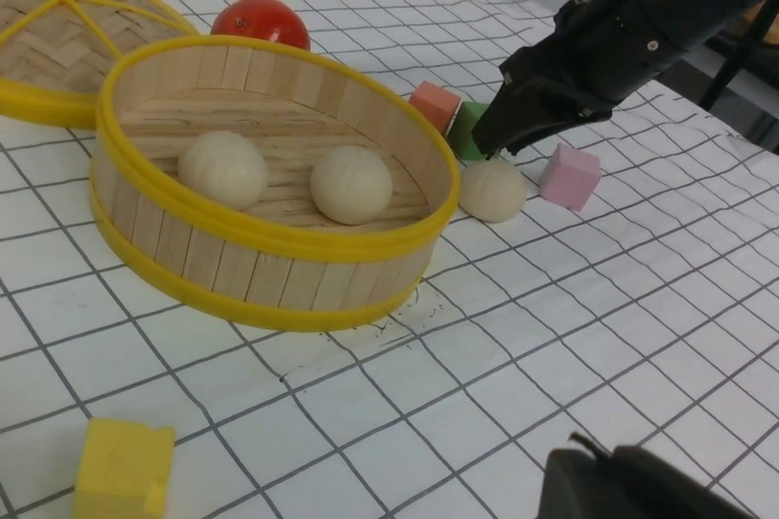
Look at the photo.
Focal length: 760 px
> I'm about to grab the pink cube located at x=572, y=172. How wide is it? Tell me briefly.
Close to 0.042 metres.
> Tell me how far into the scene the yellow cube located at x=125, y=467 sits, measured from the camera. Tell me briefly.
0.296 metres, roughly.
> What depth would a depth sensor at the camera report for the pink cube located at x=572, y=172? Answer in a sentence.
That's 0.604 metres.
